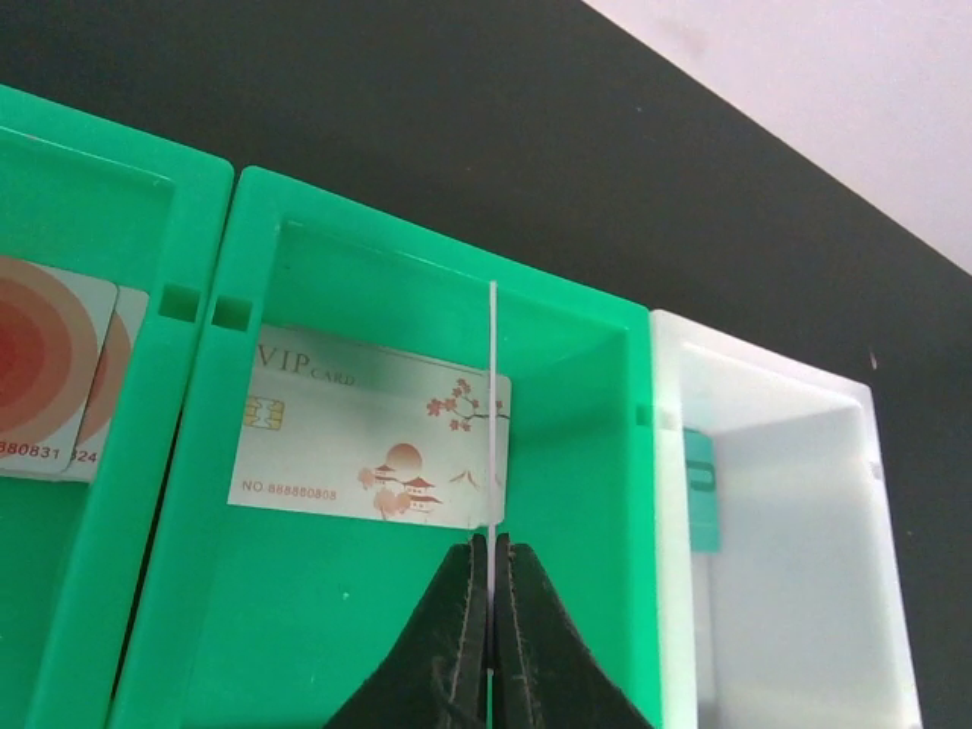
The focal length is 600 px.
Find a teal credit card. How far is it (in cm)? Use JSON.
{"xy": [700, 448], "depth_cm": 27.7}
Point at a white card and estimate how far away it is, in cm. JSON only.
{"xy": [362, 432], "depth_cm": 18.9}
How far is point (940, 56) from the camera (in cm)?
37.5
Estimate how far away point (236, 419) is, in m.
0.12
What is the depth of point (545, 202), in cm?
28.4
